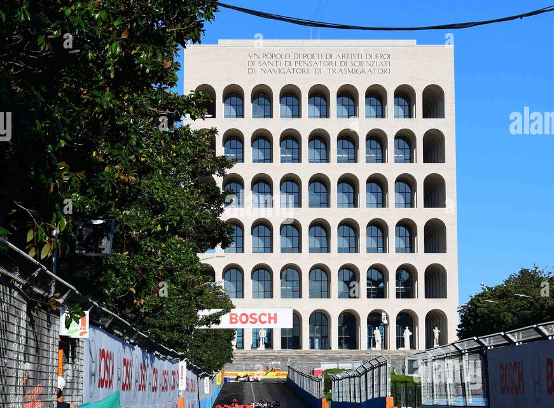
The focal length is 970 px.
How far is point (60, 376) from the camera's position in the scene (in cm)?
1597

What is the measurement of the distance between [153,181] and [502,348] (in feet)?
37.2

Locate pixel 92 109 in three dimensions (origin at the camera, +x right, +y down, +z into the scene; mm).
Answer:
(-3128, -1595, 16384)

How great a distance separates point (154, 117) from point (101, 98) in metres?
10.1

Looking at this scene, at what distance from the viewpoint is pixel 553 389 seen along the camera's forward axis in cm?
2057

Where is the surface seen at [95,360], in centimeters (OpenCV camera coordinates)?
(-357, 308, 1886)

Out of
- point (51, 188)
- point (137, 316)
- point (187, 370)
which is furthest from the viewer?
point (187, 370)

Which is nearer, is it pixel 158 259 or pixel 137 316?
pixel 158 259

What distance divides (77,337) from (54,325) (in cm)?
97

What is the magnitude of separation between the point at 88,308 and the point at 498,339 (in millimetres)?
11815

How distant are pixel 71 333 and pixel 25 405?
283cm

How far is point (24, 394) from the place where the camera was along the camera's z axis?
12877 millimetres

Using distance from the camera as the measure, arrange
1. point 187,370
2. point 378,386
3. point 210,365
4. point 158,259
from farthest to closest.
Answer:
point 210,365 → point 187,370 → point 378,386 → point 158,259

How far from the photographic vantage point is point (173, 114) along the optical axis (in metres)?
25.9

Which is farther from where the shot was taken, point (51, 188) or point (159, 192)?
point (159, 192)

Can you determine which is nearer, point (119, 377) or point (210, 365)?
point (119, 377)

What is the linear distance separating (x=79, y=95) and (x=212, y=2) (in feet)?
9.15

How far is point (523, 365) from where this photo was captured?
22775 millimetres

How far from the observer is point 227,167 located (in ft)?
178

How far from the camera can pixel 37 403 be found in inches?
542

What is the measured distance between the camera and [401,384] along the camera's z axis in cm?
6815

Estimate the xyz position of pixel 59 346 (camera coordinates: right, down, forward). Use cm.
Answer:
(-362, 237, 1593)

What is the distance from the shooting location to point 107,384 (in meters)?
20.4
